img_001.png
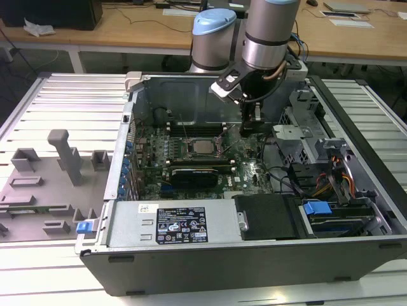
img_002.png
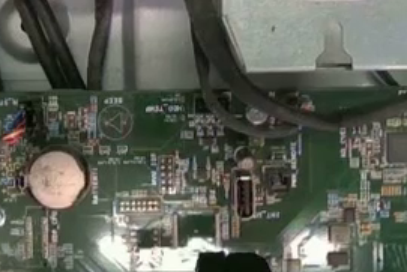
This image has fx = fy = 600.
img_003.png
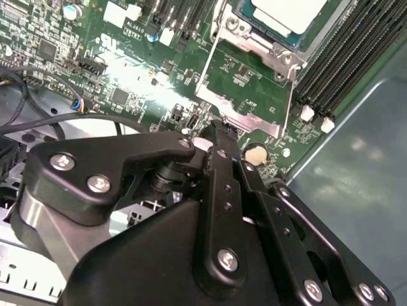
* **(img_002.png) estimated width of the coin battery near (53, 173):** 2.2 centimetres
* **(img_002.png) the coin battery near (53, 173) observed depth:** 20.7 centimetres
